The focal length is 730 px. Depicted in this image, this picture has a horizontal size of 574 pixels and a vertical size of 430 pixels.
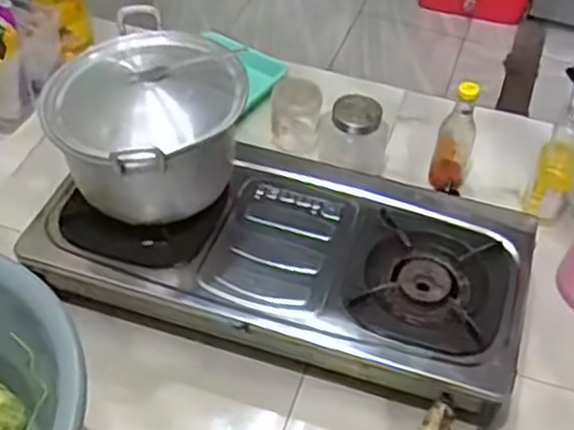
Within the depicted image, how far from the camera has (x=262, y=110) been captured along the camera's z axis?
4.473 ft

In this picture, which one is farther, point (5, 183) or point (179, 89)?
point (5, 183)

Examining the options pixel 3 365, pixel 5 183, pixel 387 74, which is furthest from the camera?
pixel 387 74

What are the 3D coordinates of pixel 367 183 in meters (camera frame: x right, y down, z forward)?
(0.125, -0.048, 1.131)

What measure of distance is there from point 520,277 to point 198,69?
52.1cm

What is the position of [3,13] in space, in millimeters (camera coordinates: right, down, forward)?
(-498, -353, 1311)

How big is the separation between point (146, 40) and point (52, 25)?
19.02 inches

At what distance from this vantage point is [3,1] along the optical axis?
4.386ft

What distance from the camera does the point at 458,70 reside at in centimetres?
252.3

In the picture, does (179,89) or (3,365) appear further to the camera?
(179,89)

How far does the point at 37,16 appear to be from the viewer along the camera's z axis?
1.39m

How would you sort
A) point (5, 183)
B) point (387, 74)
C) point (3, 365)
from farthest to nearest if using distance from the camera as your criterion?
point (387, 74) > point (5, 183) > point (3, 365)

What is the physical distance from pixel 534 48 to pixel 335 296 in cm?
195.3

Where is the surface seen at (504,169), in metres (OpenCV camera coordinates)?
(0.384, -0.080, 1.284)

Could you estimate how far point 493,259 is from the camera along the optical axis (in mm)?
1015

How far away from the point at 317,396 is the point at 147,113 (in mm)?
447

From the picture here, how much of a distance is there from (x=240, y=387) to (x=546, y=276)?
1.660 ft

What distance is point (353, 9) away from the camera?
2740 millimetres

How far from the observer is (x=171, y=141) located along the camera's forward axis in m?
0.96

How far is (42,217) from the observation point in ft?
3.49

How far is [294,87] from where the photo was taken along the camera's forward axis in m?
1.31

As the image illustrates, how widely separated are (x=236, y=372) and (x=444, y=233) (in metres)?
0.36

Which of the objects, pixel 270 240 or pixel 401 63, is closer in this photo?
pixel 270 240
